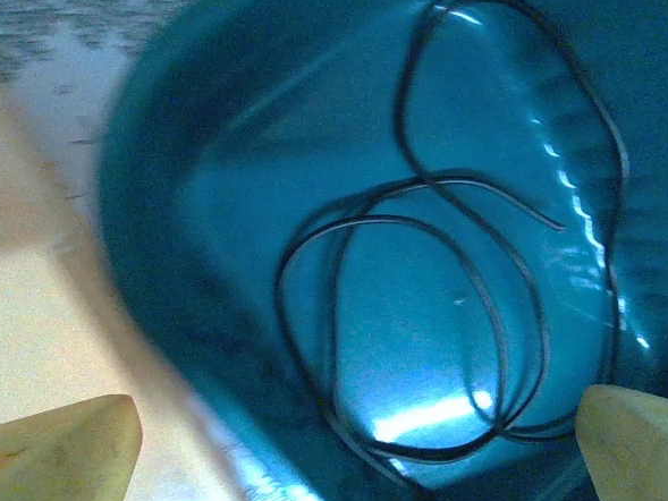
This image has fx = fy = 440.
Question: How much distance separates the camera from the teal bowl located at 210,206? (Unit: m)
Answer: 0.152 metres

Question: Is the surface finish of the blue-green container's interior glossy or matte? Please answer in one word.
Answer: Glossy

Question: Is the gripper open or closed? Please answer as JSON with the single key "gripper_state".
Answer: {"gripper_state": "open"}

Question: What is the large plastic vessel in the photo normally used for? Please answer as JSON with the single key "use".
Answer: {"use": "holding or storing items"}

